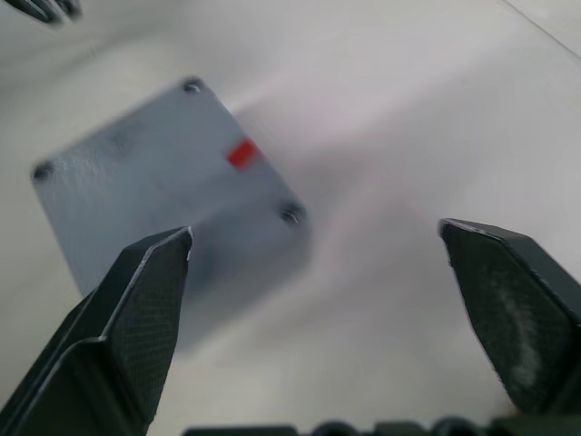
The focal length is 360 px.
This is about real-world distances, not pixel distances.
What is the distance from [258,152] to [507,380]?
0.095 metres

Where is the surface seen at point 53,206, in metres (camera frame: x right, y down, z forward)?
(-0.082, -0.003, 0.121)

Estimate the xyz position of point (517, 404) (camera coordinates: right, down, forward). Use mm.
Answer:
(46, 38, 69)

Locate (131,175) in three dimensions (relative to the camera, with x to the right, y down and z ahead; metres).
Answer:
(-0.055, -0.014, 0.124)

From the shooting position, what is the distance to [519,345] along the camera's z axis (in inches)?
2.68

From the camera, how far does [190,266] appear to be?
0.107 m

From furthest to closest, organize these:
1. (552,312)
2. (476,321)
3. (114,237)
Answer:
(114,237), (476,321), (552,312)

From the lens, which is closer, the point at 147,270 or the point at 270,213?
the point at 147,270

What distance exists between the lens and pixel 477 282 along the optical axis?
0.270 feet

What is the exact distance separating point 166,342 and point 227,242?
3.7cm

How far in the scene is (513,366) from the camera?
0.070m

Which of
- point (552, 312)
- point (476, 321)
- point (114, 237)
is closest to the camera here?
point (552, 312)

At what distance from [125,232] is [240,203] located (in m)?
0.038

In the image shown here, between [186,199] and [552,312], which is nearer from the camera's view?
[552,312]

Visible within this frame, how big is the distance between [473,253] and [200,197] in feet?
0.271

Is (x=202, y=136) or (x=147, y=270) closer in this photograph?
(x=147, y=270)

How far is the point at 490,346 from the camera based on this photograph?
0.256 ft

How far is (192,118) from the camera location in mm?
133

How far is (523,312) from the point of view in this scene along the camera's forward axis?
67 millimetres

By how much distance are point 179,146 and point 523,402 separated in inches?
4.75

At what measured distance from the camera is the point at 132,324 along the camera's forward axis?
0.064 m

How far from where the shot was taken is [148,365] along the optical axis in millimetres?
70

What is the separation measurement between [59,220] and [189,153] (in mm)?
49
